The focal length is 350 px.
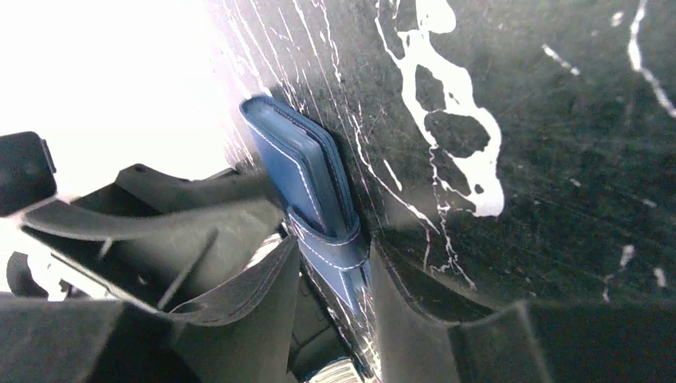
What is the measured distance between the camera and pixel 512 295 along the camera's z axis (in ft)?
0.29

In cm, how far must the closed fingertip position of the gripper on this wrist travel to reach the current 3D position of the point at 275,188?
5.6

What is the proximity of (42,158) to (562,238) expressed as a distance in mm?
268

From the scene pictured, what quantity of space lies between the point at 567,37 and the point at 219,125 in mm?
422

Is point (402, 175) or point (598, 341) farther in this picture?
point (402, 175)

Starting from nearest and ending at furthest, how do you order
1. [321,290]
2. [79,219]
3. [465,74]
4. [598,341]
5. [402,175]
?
[598,341]
[465,74]
[402,175]
[79,219]
[321,290]

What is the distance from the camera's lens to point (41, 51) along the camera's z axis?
0.47m

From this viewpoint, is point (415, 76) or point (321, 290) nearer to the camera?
point (415, 76)

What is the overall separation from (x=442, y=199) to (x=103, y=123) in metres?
0.59

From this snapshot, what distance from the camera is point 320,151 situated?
13.3cm

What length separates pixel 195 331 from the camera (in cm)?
4.5

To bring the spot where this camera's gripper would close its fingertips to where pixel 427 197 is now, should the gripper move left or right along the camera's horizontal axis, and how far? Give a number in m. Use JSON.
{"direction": "right", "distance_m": 0.027}

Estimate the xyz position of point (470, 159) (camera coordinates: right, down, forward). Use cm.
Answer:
(2.9, -0.8, 7.5)

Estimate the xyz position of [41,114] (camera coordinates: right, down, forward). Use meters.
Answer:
(-0.426, -0.116, 0.491)

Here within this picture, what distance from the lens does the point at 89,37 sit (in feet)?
1.62

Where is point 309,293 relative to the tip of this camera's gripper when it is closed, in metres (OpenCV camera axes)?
(-0.039, 0.121, 0.346)

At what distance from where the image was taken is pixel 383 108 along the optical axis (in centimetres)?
9.3

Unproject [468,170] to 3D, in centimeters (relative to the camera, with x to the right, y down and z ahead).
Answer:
(2.9, -0.6, 7.7)

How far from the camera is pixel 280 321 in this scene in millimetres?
99

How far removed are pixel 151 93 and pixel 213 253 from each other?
0.47m

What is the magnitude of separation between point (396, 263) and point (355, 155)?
0.04 m

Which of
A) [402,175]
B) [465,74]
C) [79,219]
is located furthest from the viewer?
[79,219]

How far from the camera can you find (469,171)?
77 mm

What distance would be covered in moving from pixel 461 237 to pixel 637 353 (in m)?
0.06

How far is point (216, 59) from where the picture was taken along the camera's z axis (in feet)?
0.82

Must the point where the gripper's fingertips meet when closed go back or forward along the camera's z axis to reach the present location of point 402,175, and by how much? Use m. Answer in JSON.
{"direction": "back", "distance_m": 0.045}

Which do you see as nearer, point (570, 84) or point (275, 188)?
point (570, 84)
